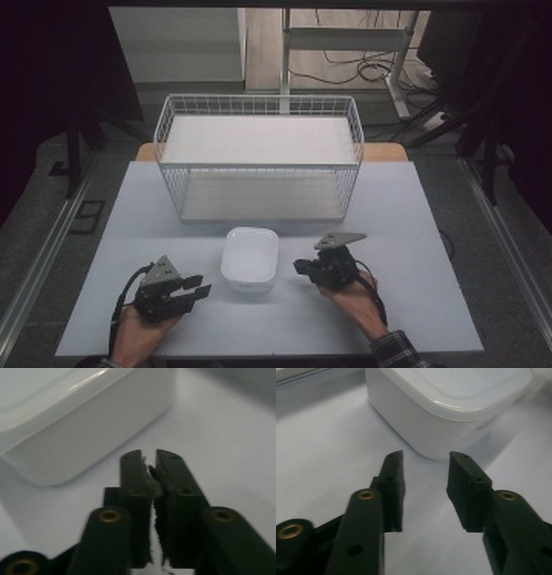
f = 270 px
> Give the depth of the spot at x=40, y=400 relative to the camera. Measure in cm.
approximately 11cm
> How far does the spot at x=57, y=429 lie from the point of view of this shot (cm)?
approximately 13cm
> When you look at this photo, can you tell me which of the two, the spot at x=255, y=486 or the spot at x=186, y=425, is positioned farther away from the camera that took it?
the spot at x=186, y=425
> Estimate depth: the spot at x=265, y=392. Measure in cm.
approximately 17cm
> distance from camera to the spot at x=224, y=436 (cm)?
approximately 16cm
> Quick one: depth of the spot at x=160, y=424 (cm)?
approximately 17cm
> Any idea how far the spot at x=40, y=400 is from the spot at x=265, y=392 (cm)?
approximately 14cm
